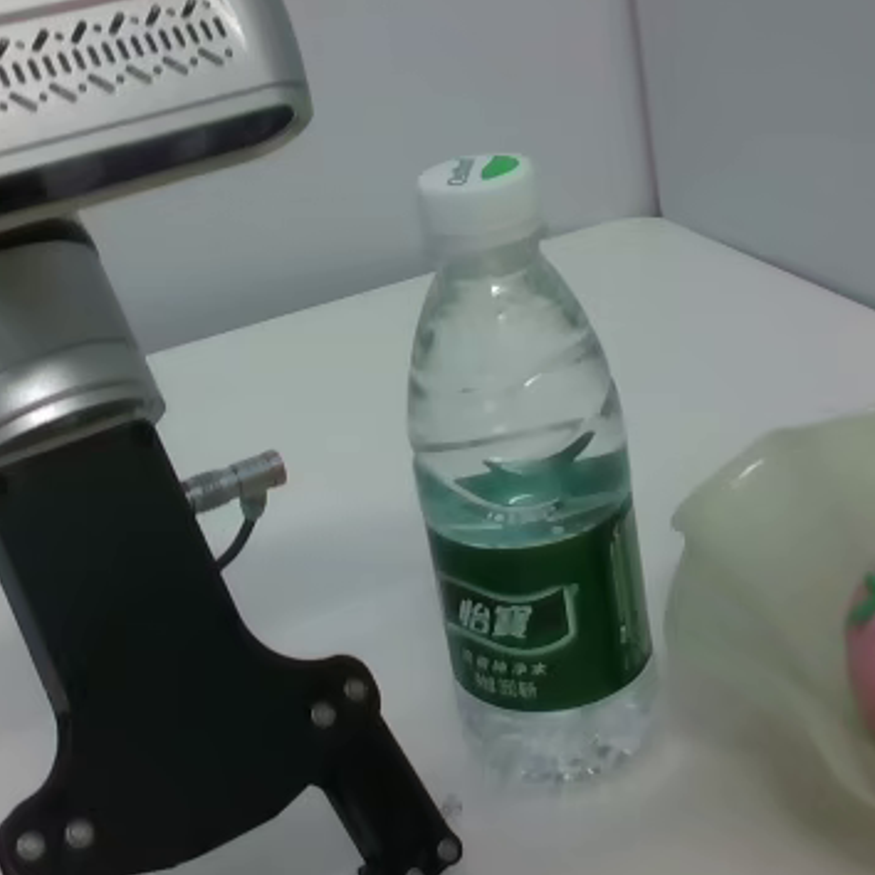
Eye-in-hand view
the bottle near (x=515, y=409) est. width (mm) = 57
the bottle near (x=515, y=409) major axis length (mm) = 178
